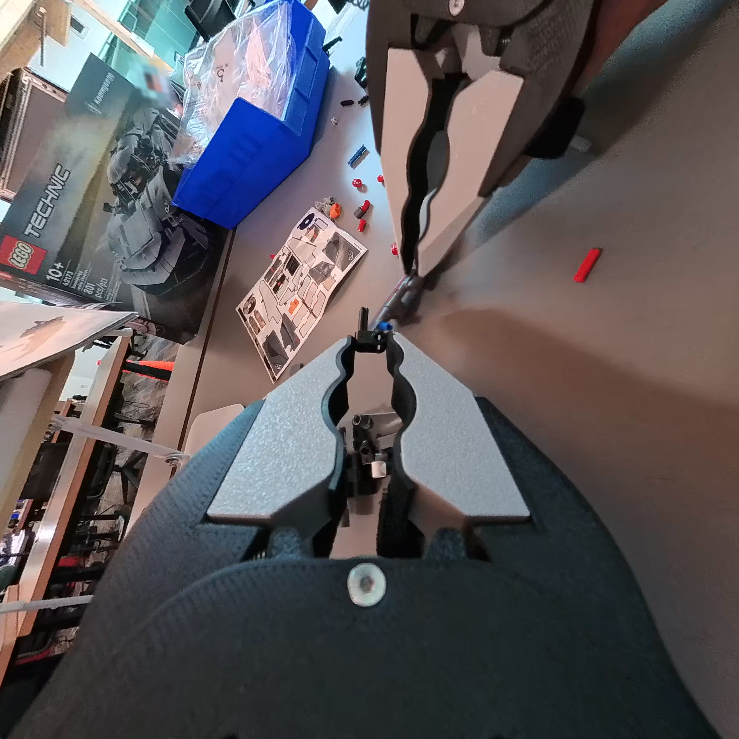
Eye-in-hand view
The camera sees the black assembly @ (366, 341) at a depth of 140 millimeters.
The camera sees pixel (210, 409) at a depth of 419 millimeters.
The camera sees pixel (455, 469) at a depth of 72 millimeters.
